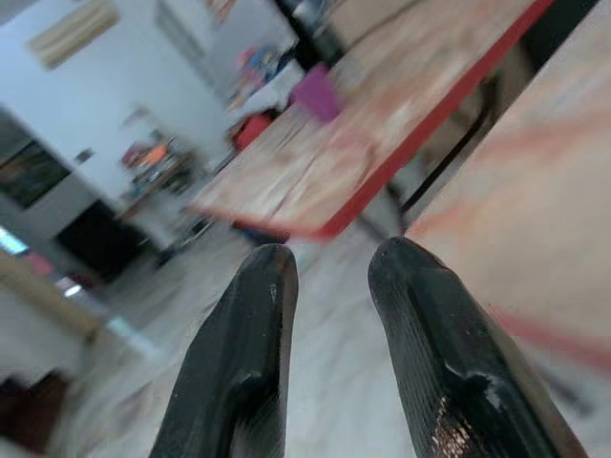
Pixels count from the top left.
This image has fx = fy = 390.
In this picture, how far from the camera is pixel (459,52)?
~53.9 cm.

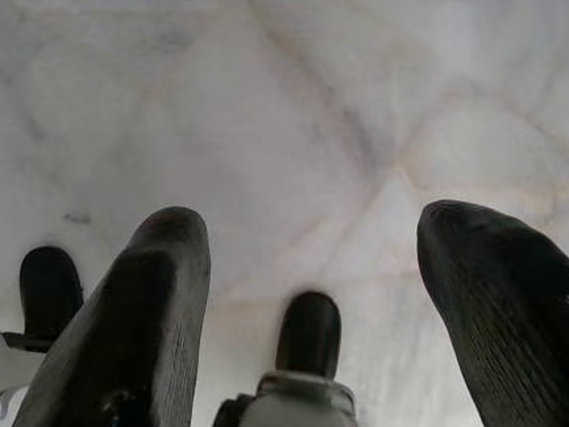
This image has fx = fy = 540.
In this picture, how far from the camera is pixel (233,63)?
~69.2 cm.

